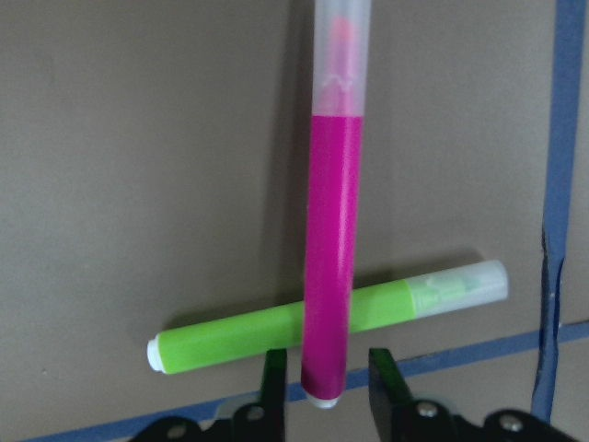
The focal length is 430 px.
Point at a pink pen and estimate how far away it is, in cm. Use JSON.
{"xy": [342, 20], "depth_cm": 11.8}
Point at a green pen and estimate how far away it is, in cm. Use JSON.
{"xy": [185, 349], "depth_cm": 15.3}
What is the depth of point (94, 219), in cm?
14.5
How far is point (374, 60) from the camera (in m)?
0.133
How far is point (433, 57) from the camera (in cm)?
13.5
